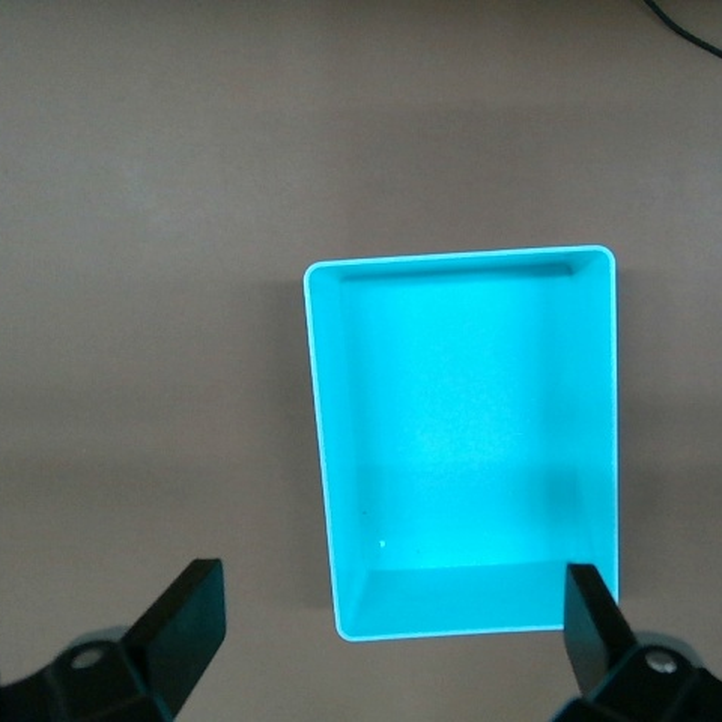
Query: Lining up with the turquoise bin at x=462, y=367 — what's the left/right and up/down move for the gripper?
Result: 38 mm right and 9 mm up.
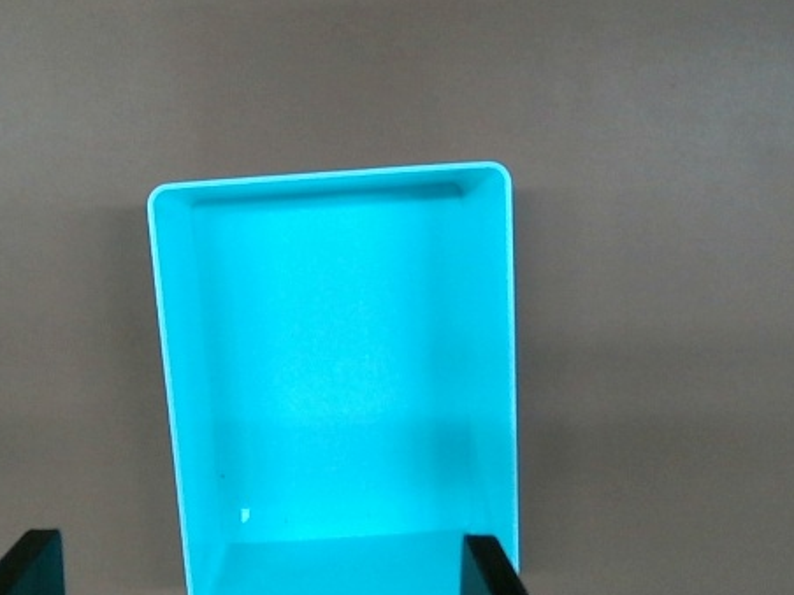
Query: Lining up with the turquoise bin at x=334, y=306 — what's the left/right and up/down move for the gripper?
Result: 32 mm right and 10 mm up.
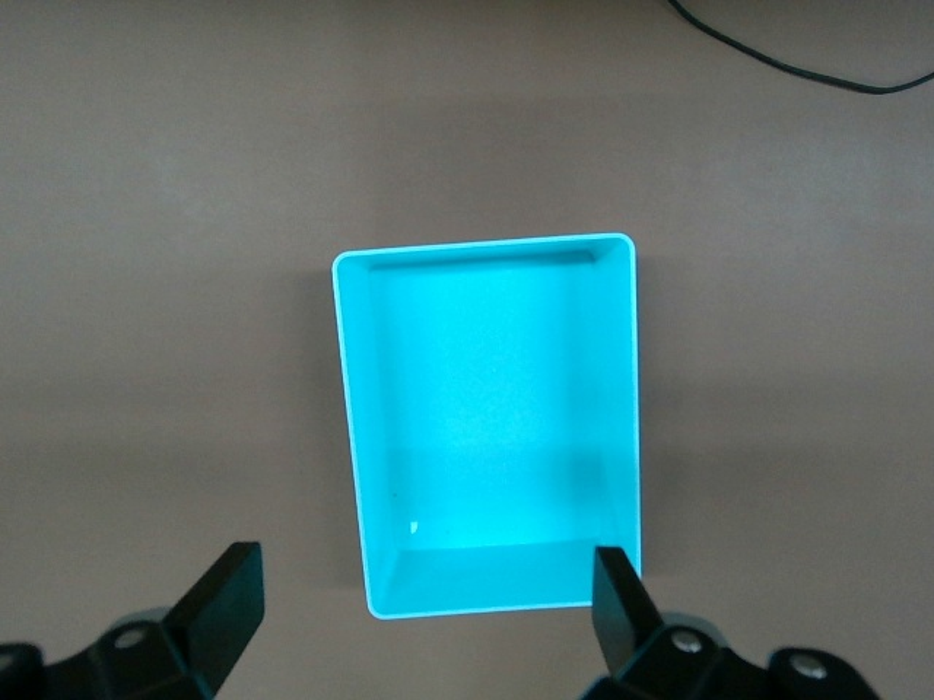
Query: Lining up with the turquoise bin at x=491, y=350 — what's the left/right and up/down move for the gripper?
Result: 35 mm right and 15 mm up.
